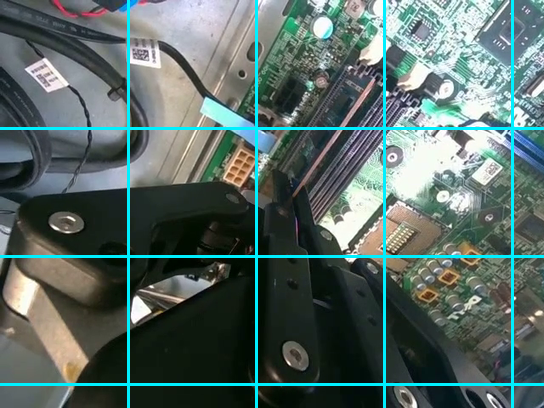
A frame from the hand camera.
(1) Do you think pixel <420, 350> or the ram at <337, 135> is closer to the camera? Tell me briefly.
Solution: Looks like pixel <420, 350>.
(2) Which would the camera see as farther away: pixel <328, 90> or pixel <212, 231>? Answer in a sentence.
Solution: The more distant is pixel <328, 90>.
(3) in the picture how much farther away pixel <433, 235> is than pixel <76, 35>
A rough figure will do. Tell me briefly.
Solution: Approximately 6 cm.
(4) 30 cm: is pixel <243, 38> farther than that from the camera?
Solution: no
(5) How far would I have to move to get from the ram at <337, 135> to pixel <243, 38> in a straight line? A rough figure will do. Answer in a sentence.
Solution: My estimate is 6 cm.
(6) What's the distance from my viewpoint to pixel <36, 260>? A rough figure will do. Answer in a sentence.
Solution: It's roughly 6 cm from the lens.
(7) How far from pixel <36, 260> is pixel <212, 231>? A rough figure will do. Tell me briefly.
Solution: ~5 cm
